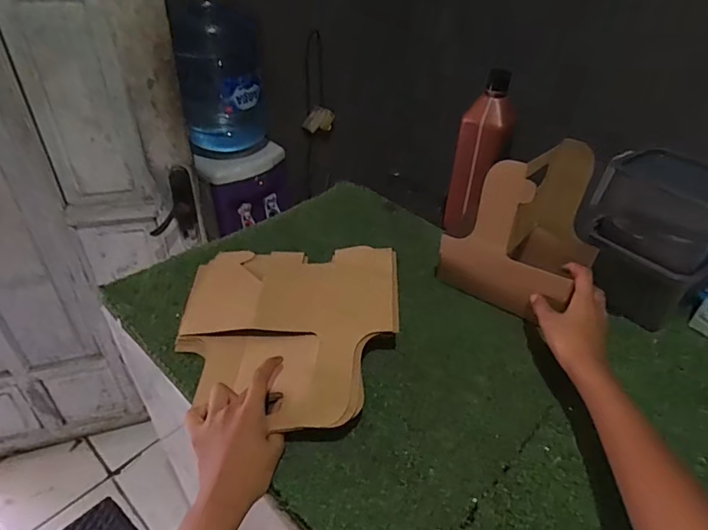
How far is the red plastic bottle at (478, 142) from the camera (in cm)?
72.7
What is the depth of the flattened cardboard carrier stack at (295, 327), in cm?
58.6
